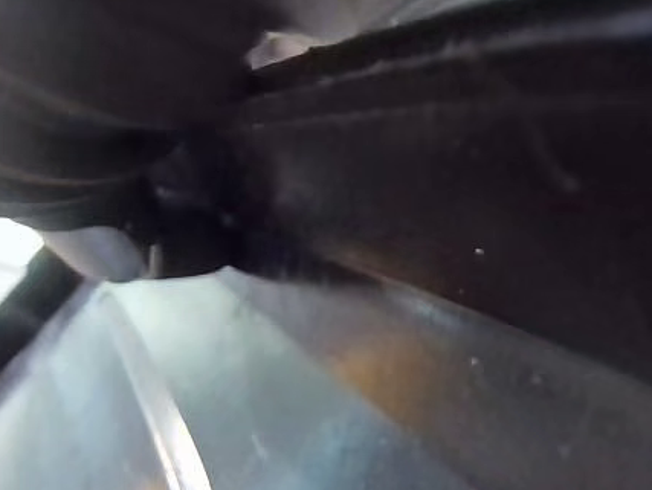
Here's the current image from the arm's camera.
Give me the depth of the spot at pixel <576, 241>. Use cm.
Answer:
6.5
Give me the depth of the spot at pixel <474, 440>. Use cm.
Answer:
8.9
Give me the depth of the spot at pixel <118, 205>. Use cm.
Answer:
7.1
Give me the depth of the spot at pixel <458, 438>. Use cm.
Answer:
9.2
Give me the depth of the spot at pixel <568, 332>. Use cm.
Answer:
7.6
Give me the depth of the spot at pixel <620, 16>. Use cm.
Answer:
2.8
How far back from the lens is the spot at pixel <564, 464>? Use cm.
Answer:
5.3
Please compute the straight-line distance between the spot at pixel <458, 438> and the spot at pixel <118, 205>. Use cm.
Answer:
7.7
